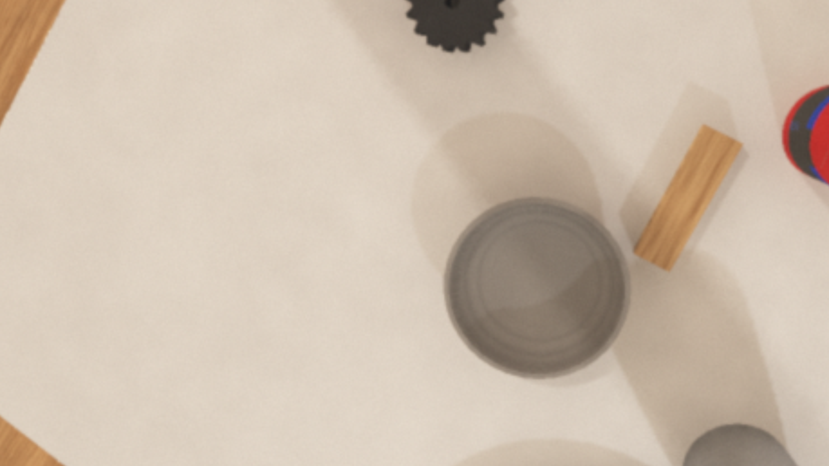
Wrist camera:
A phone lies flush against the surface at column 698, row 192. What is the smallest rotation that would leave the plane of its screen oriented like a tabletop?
About 0°.
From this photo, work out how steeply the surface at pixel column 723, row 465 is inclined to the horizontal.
About 89°.
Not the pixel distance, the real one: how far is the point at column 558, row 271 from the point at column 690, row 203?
About 8 centimetres.
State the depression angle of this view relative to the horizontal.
About 72°.
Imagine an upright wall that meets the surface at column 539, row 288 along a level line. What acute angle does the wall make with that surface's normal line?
About 0°.
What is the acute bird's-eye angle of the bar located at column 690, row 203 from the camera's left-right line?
About 66°.
